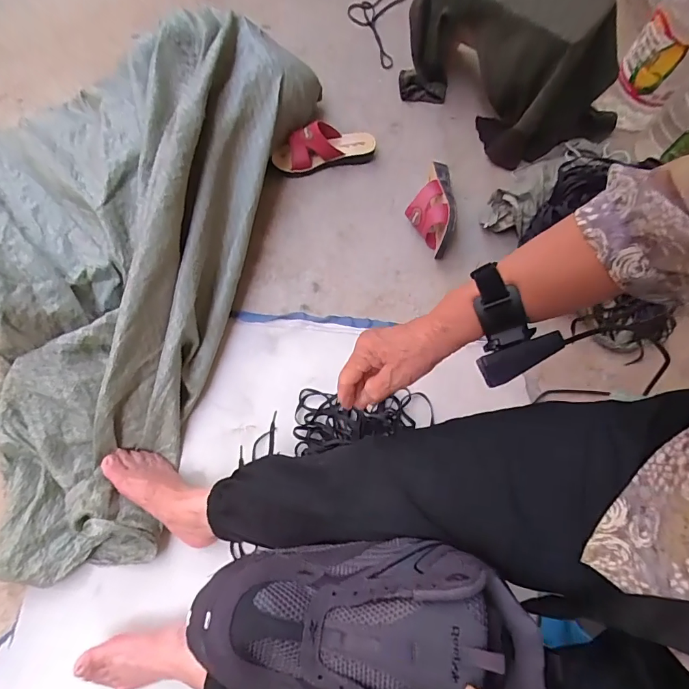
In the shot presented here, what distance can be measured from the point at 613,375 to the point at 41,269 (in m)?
1.000

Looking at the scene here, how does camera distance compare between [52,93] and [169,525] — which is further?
[52,93]

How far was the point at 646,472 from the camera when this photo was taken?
32.6 centimetres

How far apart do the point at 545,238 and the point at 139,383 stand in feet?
1.999

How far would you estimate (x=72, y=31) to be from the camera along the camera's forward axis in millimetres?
1103

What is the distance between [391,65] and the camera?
1128 mm

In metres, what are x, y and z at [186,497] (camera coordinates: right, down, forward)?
(-0.229, 0.222, 0.601)

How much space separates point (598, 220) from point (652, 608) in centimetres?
26.6

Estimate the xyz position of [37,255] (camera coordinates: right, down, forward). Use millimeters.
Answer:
(-486, -141, 659)

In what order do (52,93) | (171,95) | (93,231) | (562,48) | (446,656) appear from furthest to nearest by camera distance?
(52,93), (562,48), (171,95), (93,231), (446,656)

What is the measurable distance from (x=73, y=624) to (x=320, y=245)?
76.1cm

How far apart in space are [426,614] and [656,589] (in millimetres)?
157

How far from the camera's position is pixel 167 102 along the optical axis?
779 mm

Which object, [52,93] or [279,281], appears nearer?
[279,281]

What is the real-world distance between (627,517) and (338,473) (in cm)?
24.2

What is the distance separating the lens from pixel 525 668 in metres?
0.316

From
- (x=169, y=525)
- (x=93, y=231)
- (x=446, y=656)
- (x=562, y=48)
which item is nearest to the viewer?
(x=446, y=656)

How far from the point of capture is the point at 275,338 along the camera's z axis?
79.3cm

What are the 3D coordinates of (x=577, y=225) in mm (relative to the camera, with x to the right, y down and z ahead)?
(174, -89, 313)

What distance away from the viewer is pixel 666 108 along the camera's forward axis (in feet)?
3.142

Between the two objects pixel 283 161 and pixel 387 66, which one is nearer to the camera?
pixel 283 161

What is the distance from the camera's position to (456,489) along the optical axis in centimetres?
35.1

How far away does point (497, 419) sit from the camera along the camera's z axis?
41.3 cm
